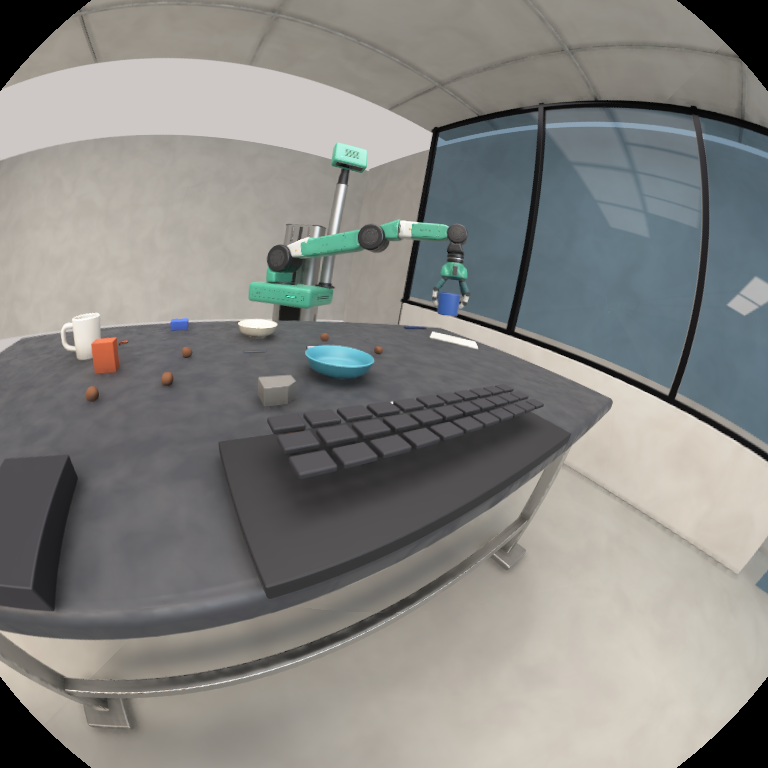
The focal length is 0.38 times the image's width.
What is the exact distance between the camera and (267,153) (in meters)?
3.367

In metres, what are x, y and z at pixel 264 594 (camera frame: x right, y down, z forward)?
(-0.076, 0.134, 0.141)

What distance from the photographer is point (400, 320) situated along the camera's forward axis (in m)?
3.075

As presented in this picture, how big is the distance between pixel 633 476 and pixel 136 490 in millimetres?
2189

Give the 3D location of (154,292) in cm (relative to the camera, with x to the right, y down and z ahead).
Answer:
(-348.2, -138.8, 330.1)

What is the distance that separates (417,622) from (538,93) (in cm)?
335.6

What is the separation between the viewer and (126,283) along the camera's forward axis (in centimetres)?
295.6

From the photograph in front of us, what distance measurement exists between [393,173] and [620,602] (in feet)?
17.731

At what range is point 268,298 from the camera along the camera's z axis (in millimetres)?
1050

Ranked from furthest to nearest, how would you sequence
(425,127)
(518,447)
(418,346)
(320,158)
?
(320,158) > (425,127) > (418,346) > (518,447)

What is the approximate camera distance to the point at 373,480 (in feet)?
0.787

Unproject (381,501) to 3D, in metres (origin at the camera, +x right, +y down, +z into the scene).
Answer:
(-0.002, 0.093, 0.217)

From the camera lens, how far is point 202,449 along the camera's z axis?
0.822ft

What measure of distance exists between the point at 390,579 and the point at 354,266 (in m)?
4.976

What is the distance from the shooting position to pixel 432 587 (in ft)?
2.057

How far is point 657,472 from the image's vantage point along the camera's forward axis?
1.171m

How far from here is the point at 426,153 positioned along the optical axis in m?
3.224

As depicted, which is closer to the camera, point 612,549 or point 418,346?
point 418,346

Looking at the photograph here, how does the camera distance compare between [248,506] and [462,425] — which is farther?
[462,425]

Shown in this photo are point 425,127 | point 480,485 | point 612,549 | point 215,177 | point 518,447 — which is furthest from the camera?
point 215,177

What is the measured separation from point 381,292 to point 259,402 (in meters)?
4.239

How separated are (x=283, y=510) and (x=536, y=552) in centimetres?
127.9

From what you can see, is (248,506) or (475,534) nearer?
(248,506)
